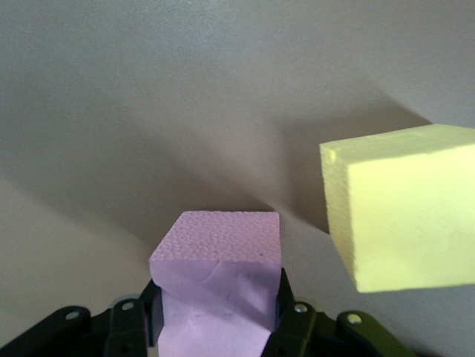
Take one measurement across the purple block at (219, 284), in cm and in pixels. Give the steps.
Physical size ≈ 5.6 cm
Edges: (156, 284), (278, 284)
Apparent size = 278 - 156 = 122 px
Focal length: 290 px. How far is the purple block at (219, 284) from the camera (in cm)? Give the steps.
Distance = focal length × physical size / apparent size = 290 × 5.6 / 122 = 13.3 cm
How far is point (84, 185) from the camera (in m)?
0.189
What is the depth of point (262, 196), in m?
0.178
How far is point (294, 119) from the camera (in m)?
0.164
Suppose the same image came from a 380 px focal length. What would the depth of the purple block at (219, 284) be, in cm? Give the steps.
Distance = focal length × physical size / apparent size = 380 × 5.6 / 122 = 17.4 cm
